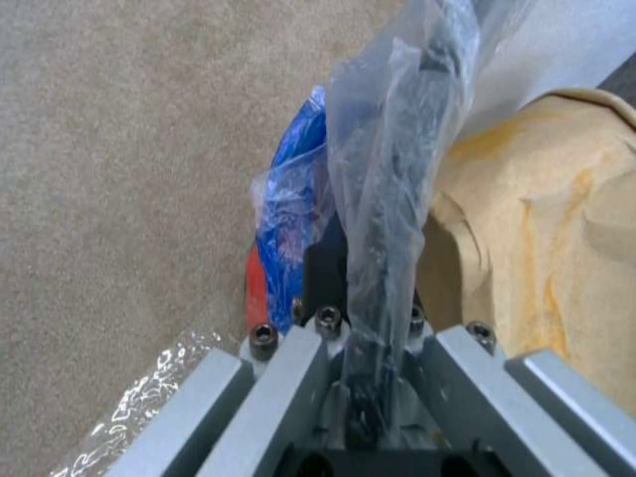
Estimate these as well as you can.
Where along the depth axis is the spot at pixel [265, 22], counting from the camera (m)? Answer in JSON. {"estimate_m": 0.502}
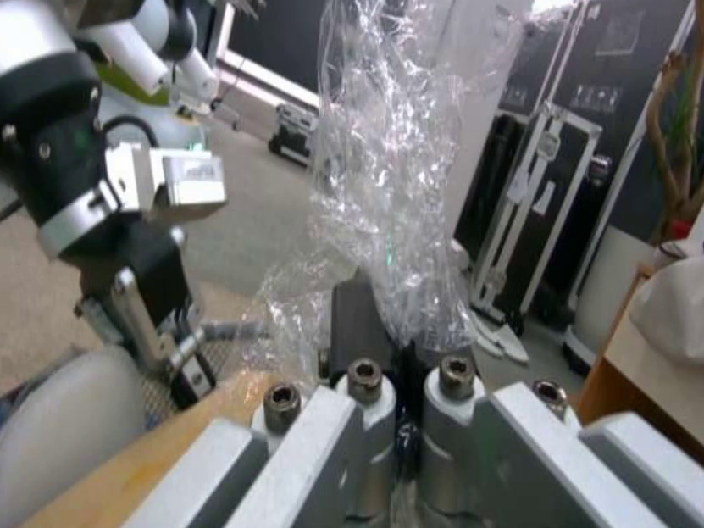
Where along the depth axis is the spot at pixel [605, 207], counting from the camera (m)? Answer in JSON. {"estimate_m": 2.000}
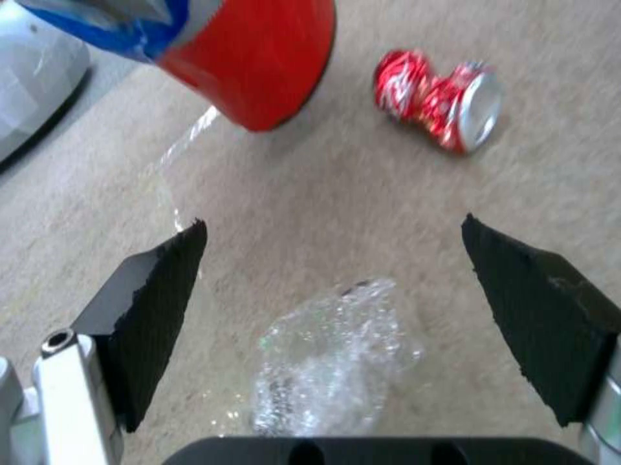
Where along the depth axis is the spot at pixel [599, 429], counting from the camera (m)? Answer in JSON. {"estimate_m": 0.072}
